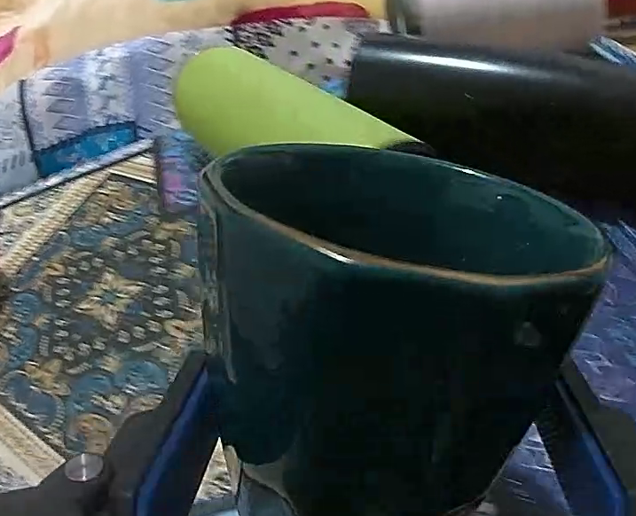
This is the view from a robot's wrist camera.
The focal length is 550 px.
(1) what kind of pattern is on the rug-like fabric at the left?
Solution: ornate floral pattern
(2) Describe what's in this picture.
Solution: A glossy cup is held between the gripper's jaws, with a green cylindrical object, a shiny black object and patterned fabrics behind it.
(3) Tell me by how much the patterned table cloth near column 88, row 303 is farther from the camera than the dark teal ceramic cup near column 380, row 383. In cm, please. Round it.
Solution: 18 centimetres
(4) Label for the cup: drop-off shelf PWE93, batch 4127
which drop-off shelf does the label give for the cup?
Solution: PWE93
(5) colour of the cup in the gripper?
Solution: dark teal
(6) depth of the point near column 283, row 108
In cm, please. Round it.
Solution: 23 centimetres
